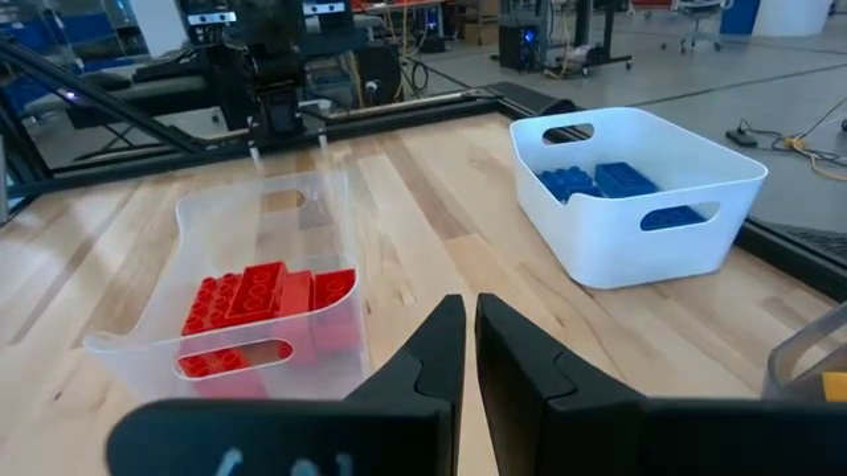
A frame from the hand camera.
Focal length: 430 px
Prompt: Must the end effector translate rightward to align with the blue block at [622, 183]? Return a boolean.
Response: true

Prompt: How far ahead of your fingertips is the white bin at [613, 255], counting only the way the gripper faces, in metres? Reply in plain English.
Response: Counting only the direction the gripper points, the white bin at [613, 255] is ahead of the jaw tips by 0.188 metres.

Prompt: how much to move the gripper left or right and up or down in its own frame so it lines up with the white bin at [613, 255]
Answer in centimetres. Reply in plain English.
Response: In the gripper's own frame, pointing the fingers straight at the white bin at [613, 255] calls for a shift of 12.2 centimetres to the right and 6.4 centimetres down.

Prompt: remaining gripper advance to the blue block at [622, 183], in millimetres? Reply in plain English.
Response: In the pointing direction, the distance still to close between the jaws and the blue block at [622, 183] is 310 millimetres.

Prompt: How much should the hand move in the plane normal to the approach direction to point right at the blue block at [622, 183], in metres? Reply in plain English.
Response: To line the gripper up with the blue block at [622, 183] in its own frame, it should move 0.177 metres to the right and 0.039 metres down.

